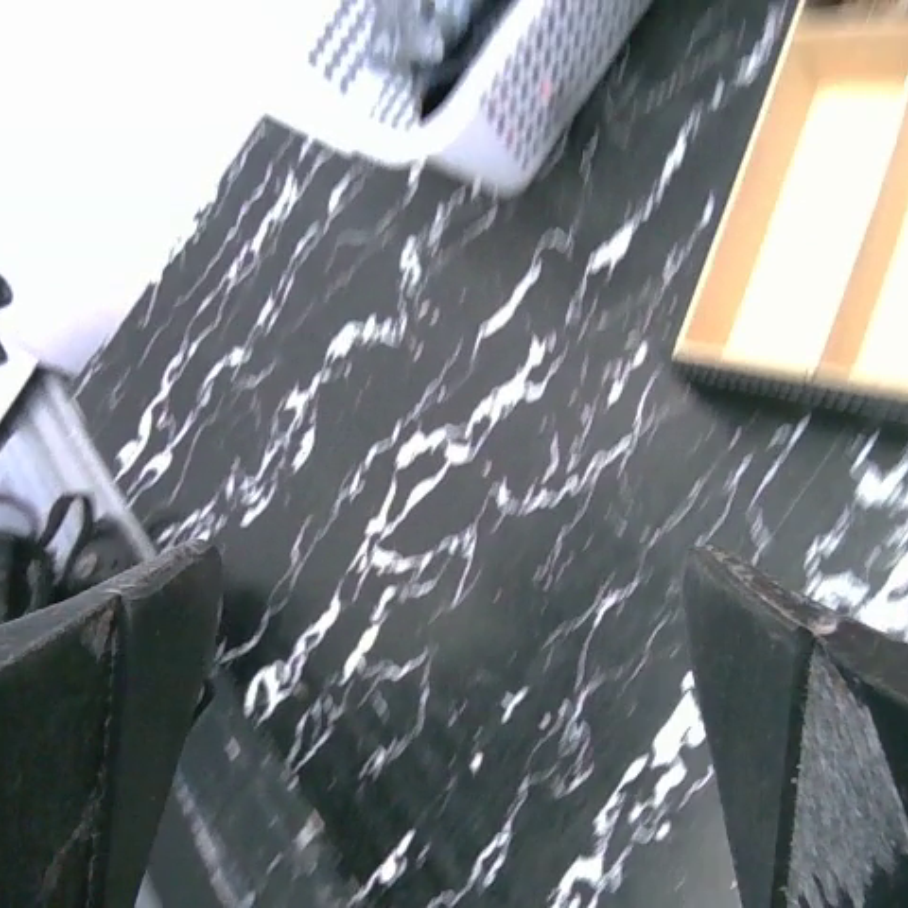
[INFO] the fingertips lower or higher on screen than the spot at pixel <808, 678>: Higher
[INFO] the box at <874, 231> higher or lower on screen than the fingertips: Higher
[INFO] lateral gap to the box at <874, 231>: Right 0.170 m
